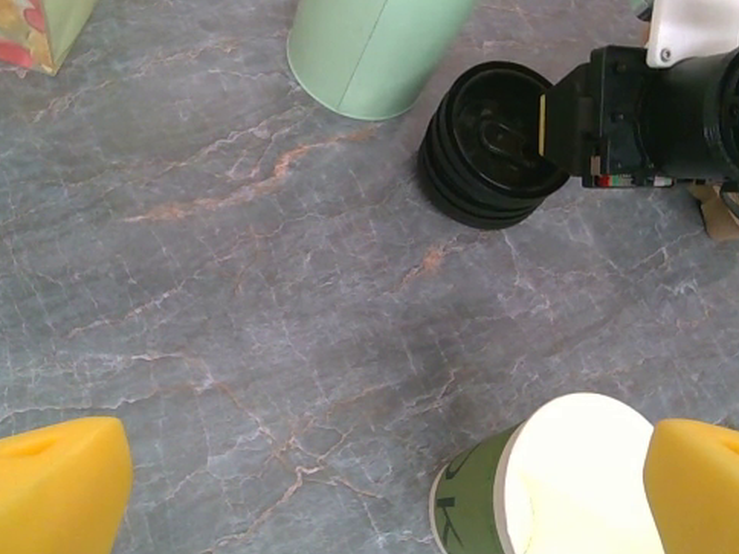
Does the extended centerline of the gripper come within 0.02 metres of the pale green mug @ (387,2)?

no

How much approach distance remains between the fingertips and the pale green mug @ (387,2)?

around 279 millimetres

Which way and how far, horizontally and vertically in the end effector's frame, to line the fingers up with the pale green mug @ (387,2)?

left: 1 millimetre, up: 39 millimetres

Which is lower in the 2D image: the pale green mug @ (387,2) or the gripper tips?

the gripper tips

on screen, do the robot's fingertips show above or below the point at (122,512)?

above

